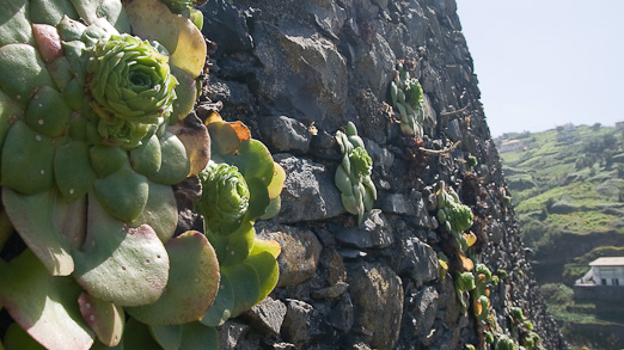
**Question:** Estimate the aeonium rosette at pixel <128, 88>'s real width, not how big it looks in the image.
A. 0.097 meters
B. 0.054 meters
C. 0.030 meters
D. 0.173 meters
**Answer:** B.

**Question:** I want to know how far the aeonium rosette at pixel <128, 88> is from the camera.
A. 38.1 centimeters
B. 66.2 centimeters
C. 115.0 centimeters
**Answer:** A.

